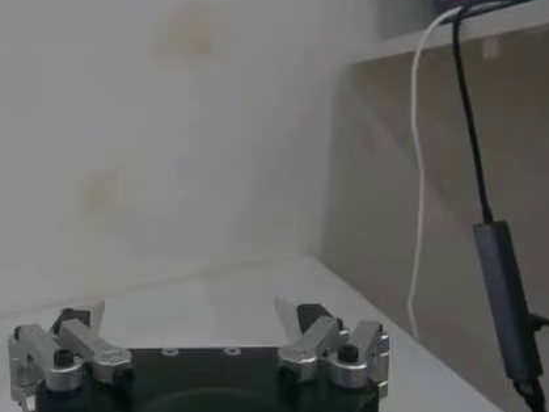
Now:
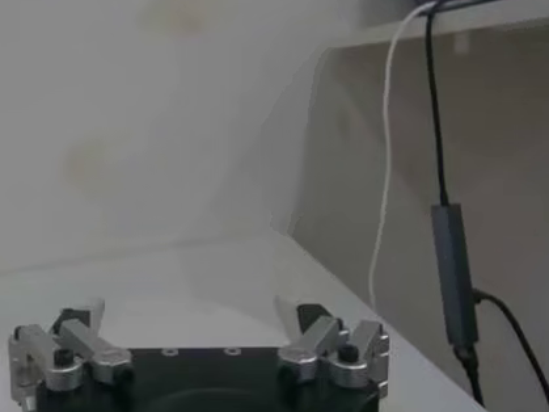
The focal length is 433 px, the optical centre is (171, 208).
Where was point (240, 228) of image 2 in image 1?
[266, 256]
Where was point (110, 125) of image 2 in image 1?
[126, 156]
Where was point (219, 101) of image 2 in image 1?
[237, 126]
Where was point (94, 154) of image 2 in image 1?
[112, 186]
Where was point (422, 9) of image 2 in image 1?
[446, 16]
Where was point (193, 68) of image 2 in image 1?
[208, 94]
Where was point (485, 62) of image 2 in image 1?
[519, 67]
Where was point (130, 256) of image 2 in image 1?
[152, 290]
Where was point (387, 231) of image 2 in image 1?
[425, 252]
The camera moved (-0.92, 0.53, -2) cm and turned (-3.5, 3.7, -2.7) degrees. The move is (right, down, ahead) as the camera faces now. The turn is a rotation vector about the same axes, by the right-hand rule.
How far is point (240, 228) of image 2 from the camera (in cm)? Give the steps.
Same point in image 1: (266, 256)
Lens distortion: small
Corrected for the turn = (266, 256) rotated by (3.5, -3.7, 2.7) degrees = (235, 233)
Parallax in x = 235 − 240 = -5 px, too small to triangulate
Estimated depth ≈ 64.8 cm
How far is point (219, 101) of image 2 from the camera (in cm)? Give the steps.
Same point in image 1: (237, 126)
Lens distortion: small
Corrected for the turn = (237, 126) rotated by (3.5, -3.7, 2.7) degrees = (214, 102)
Parallax in x = 214 − 219 = -5 px, too small to triangulate
Estimated depth ≈ 59.5 cm
